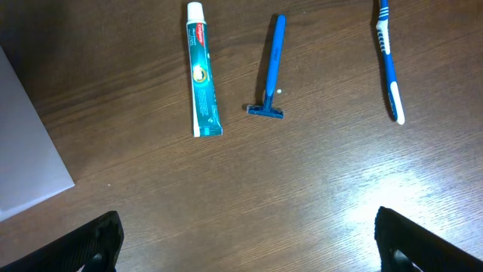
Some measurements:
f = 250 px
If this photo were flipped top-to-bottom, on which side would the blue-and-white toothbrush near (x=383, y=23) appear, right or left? right
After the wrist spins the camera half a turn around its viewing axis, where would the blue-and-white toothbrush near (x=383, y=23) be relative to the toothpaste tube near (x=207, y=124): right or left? left
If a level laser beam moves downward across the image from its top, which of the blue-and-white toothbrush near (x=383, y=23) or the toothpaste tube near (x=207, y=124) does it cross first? the blue-and-white toothbrush
